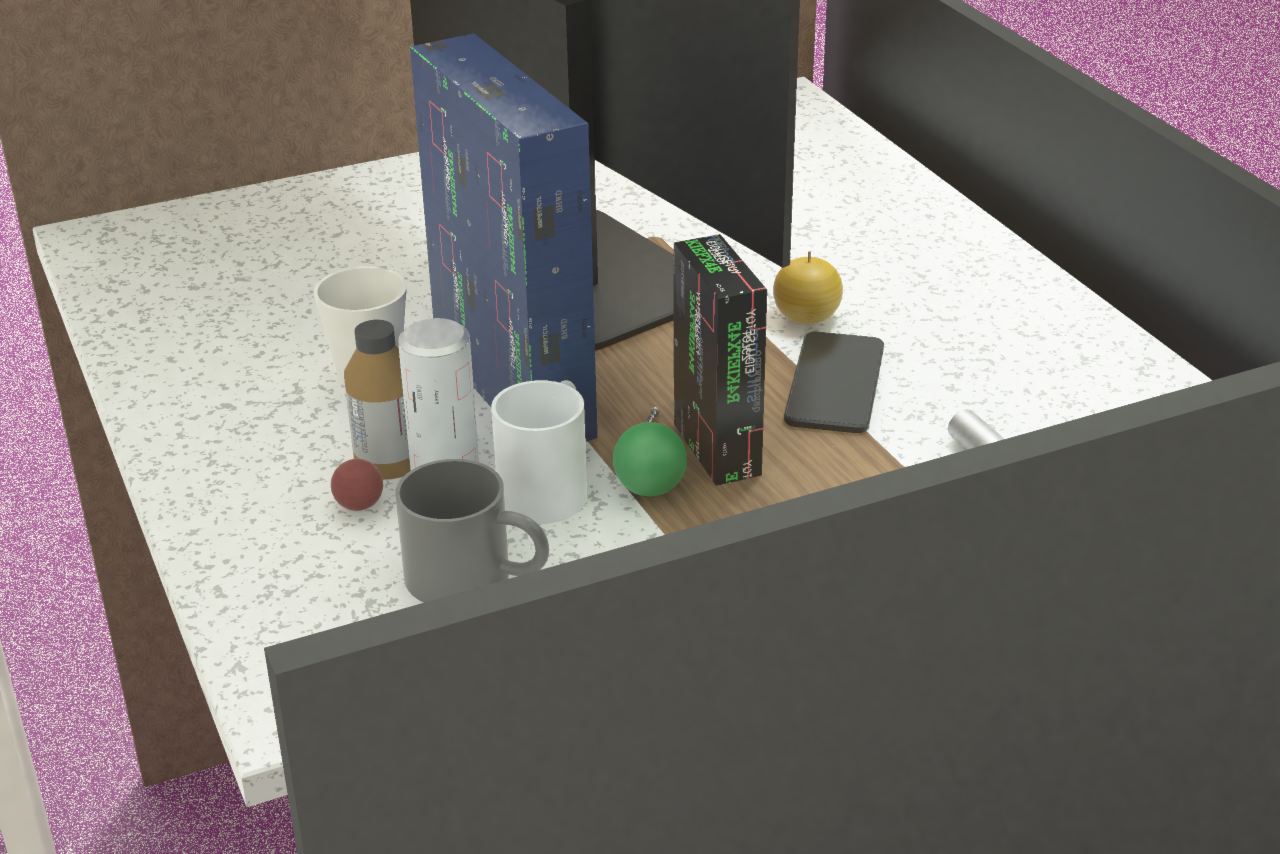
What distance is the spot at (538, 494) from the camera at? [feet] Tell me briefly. 4.5 ft, roughly.
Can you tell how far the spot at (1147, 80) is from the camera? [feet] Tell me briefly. Roughly 13.0 ft from the viewpoint.
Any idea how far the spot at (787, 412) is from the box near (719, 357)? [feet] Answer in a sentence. I get 0.5 ft.
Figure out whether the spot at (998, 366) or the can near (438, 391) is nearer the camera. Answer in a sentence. The can near (438, 391) is in front.
